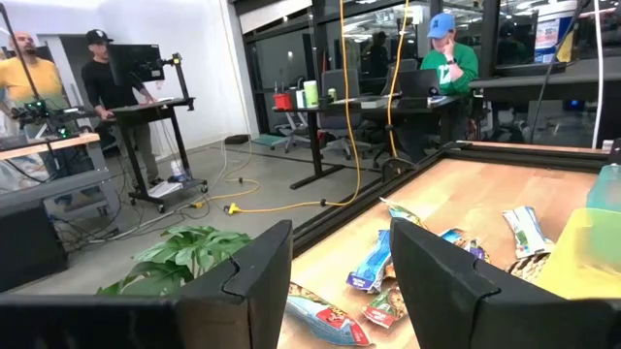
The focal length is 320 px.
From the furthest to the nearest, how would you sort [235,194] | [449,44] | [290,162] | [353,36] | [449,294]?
[290,162]
[353,36]
[235,194]
[449,44]
[449,294]

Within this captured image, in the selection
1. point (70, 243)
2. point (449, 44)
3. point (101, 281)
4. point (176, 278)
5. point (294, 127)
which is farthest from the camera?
point (294, 127)

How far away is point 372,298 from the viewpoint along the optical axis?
0.348 m

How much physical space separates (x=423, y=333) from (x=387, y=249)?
31.9 centimetres

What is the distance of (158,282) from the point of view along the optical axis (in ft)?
0.922

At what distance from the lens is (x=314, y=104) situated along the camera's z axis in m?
2.700

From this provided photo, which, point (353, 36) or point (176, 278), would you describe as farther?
point (353, 36)

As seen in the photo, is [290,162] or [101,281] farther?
[290,162]

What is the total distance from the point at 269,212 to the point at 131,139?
1627 mm

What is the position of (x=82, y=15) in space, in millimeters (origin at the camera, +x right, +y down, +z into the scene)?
(-2863, -2029, 3859)

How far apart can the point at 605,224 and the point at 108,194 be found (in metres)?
3.301

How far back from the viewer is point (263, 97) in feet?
17.505

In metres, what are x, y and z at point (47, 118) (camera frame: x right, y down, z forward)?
(-1.891, -0.421, 2.204)

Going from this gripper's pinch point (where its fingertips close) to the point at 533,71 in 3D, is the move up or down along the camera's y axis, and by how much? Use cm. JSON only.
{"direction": "up", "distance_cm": 34.8}

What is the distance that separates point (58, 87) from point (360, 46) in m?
3.001

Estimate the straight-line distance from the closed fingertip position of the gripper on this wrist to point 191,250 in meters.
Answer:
0.221

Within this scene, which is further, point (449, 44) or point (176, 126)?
point (176, 126)

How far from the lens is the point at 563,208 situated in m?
0.481

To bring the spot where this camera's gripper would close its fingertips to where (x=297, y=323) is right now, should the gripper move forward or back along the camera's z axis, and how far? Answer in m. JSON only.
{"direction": "forward", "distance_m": 0.213}

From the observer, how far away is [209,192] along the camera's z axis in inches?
134.50

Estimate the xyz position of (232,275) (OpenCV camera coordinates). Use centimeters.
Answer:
(-1.7, 2.0, 6.5)

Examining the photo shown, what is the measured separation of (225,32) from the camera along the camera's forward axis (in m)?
4.991

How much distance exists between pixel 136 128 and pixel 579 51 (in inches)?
134.76

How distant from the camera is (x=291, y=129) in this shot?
192.82 inches

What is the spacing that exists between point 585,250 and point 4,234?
2.865 meters

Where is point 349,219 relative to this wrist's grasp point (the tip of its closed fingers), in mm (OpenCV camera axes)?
(52, 51, 420)

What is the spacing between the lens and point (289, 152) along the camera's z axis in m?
4.634
